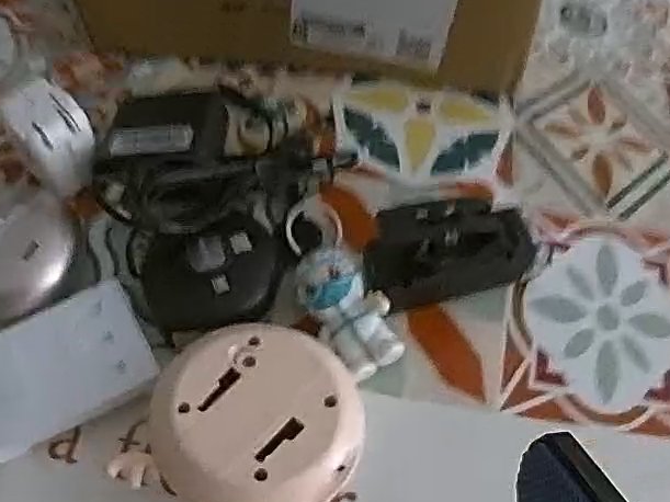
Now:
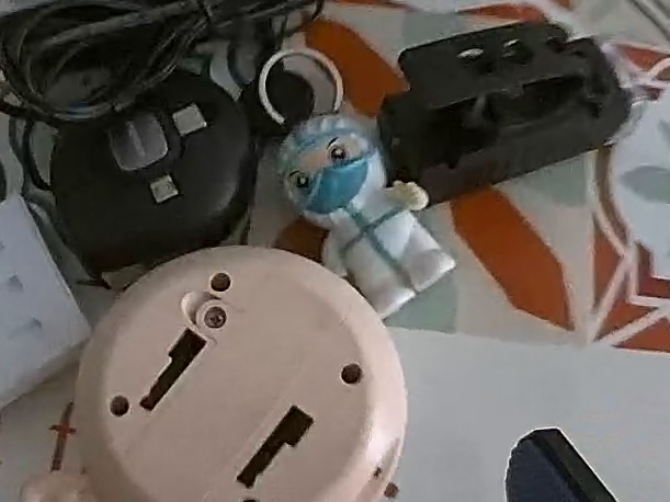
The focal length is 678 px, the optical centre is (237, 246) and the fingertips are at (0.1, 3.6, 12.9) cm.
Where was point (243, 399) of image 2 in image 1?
[262, 409]
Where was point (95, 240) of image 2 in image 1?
[168, 314]
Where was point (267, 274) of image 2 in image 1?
[283, 339]
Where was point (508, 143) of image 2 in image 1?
[446, 274]
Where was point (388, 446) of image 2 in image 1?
[351, 451]
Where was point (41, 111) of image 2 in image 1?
[147, 224]
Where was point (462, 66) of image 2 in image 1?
[415, 222]
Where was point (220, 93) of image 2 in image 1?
[260, 227]
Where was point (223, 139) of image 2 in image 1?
[260, 259]
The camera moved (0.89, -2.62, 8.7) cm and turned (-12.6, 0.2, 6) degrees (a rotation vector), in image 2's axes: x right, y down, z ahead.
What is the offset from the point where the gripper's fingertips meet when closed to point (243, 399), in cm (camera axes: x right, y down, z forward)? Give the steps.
Match in image 1: (262, 409)
Lens distortion: small
Without the rotation = (262, 409) rotated by (12.6, -0.2, -6) degrees = (268, 254)
Parallax in y = 254 - 399 = -145 px
Pixels from centre = 254 - 246 = 8 px
Depth = (focal length · move down - pixels from centre · move ahead) / parallax = (678 · (-2.62) - 8 · 8.7) / (-145) = (-1776.36 - 69.6) / (-145) = -1845.96 / (-145) = 12.7 cm
Right of the camera = (x - centre x) · depth / focal length = (243 - 237) · 12.7 / 678 = 0.1 cm
Down from the camera = (y - centre y) · depth / focal length = (399 - 246) · 12.7 / 678 = 2.9 cm
Offset = (right, down, depth) - fingertips = (0.1, 2.9, 12.7) - (0.1, 3.6, 12.9) = (0.0, -0.7, -0.2) cm
Is that point where the fingertips would close? yes
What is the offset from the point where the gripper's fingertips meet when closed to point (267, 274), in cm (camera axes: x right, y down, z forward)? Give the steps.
Match in image 1: (283, 339)
Lens distortion: small
Without the rotation = (283, 339) rotated by (12.6, -0.2, -6) degrees = (282, 184)
Parallax in y = 184 - 274 = -90 px
Pixels from centre = 184 - 246 = -62 px
Depth = (focal length · move down - pixels from centre · move ahead) / parallax = (678 · (-2.62) - (-62) · 8.7) / (-90) = (-1776.36 - (-539.4)) / (-90) = -1236.96 / (-90) = 13.7 cm
Right of the camera = (x - centre x) · depth / focal length = (267 - 237) · 13.7 / 678 = 0.6 cm
Down from the camera = (y - centre y) · depth / focal length = (274 - 246) · 13.7 / 678 = 0.6 cm
Offset = (right, down, depth) - fingertips = (0.6, 0.6, 13.7) - (0.1, 3.6, 12.9) = (0.5, -3.0, 0.8) cm
Is that point where the fingertips would close? no
